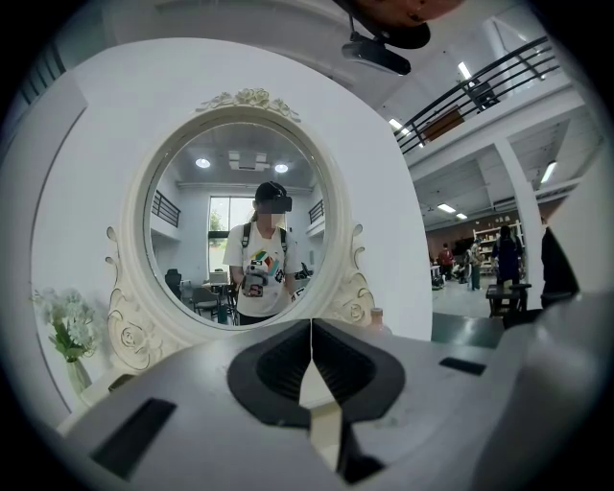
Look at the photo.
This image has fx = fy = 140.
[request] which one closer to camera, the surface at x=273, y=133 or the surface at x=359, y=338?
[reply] the surface at x=359, y=338
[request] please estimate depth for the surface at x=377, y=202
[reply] approximately 47.8cm
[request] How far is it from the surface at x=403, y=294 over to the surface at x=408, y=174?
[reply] approximately 71.1cm
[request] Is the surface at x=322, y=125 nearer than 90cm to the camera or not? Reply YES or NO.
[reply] YES
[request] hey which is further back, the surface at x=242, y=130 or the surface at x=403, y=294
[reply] the surface at x=403, y=294
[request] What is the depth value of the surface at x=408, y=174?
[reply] approximately 71.9cm
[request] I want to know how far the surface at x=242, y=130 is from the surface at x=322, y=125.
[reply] approximately 28.1cm
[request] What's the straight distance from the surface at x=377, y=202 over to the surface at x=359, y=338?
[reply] approximately 50.8cm
